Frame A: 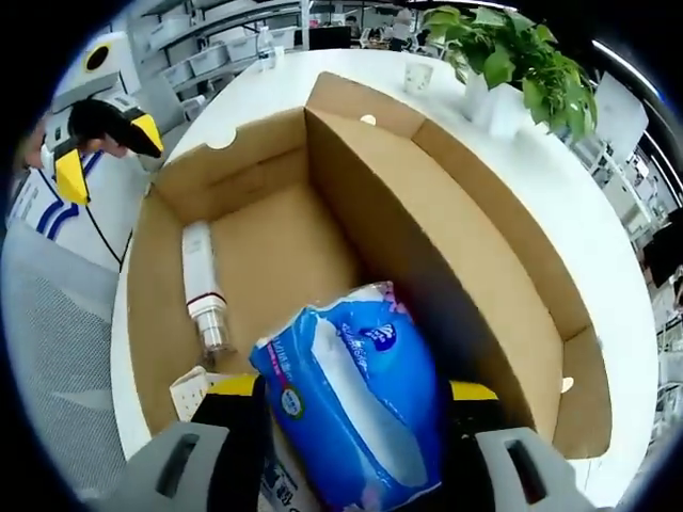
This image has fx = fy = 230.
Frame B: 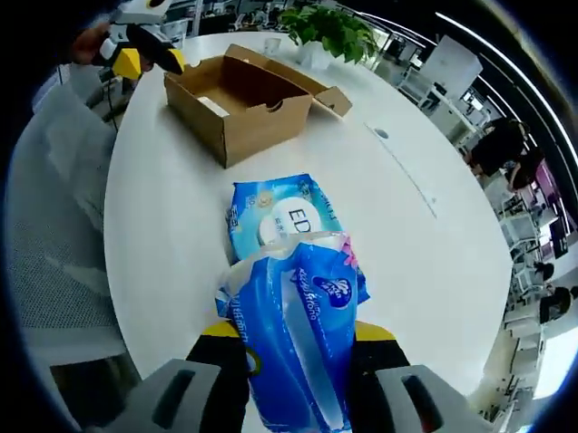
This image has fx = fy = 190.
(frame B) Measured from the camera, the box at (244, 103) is 35.5 centimeters away.
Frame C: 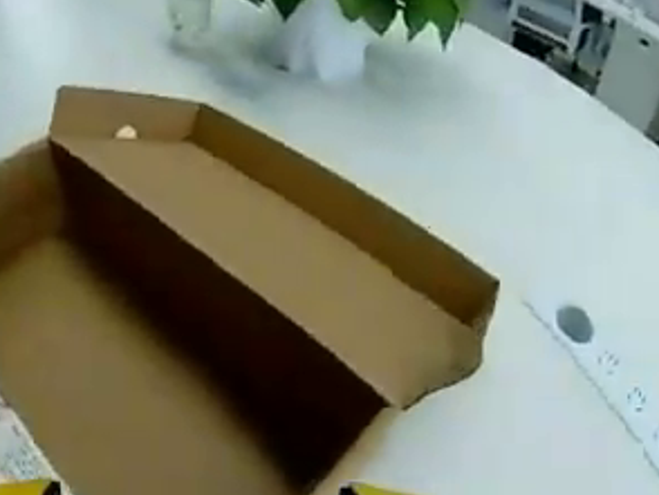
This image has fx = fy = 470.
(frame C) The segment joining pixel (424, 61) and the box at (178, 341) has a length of 62.9 centimeters.
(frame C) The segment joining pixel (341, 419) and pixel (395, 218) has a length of 16.8 centimeters.
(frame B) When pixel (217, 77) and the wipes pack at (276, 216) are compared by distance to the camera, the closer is the wipes pack at (276, 216).
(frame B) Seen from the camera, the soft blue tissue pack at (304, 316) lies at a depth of 7.5 centimeters.
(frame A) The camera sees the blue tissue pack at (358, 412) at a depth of 8.5 centimeters.
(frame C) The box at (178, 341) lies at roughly 28.9 centimeters from the camera.
